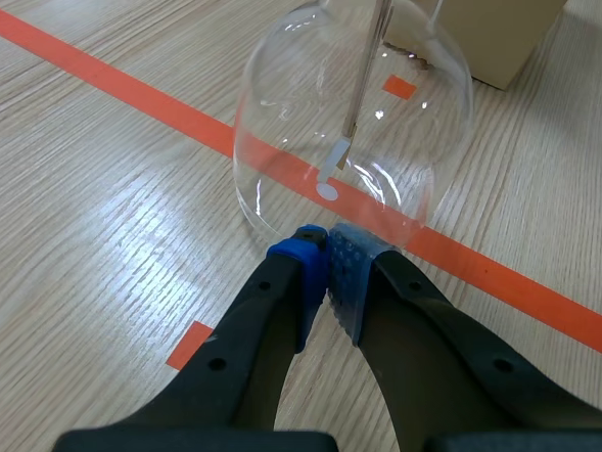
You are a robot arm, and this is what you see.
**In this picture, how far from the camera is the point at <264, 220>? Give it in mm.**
The depth is 195 millimetres.

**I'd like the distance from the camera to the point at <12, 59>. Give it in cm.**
Estimated at 23.8 centimetres.

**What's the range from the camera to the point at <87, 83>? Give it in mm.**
Around 235 millimetres.

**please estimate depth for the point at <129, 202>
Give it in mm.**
Depth: 192 millimetres.

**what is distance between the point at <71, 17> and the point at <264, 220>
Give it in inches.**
Somewhere around 8.3 inches.

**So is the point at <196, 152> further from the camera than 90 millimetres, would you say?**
yes

